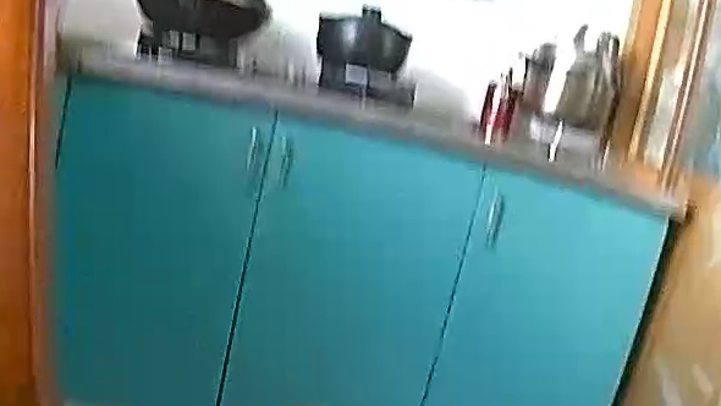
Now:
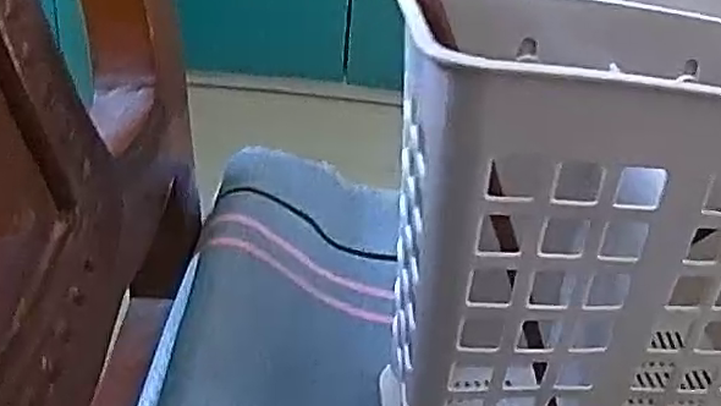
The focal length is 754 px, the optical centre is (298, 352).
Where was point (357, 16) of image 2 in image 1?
[232, 371]
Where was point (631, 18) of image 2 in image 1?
out of view
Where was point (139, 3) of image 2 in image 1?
out of view
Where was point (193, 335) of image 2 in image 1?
out of view
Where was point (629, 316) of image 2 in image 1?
out of view
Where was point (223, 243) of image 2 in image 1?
out of view
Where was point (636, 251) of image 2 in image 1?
out of view
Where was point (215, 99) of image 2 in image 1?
out of view
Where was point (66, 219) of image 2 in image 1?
out of view
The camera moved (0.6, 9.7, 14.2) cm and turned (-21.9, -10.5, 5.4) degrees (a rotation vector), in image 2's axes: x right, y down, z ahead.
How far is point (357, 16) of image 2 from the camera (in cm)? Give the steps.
Match in image 1: (232, 371)
Lens distortion: too large to triangulate
Estimated depth ≈ 132.6 cm
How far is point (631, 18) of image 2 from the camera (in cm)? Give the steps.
Match in image 1: out of view, so can't triangulate
Estimated depth ≈ 20.2 cm
